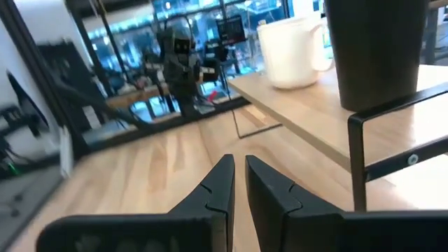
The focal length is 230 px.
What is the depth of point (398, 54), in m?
0.180
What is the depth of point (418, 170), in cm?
32.4
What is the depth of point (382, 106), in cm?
13.7
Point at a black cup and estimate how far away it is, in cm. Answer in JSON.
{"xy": [375, 26], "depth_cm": 17.4}
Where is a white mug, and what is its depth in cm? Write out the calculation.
Pixel: (291, 43)
Edge pixels: (288, 19), (304, 86)
Span in the image = √((304 − 288)² + (86 − 19)²) = 69 px
Actual span ≈ 8.8 cm
Depth = focal length × actual span / span in the image = 230 × 8.8 / 69 = 29.3 cm
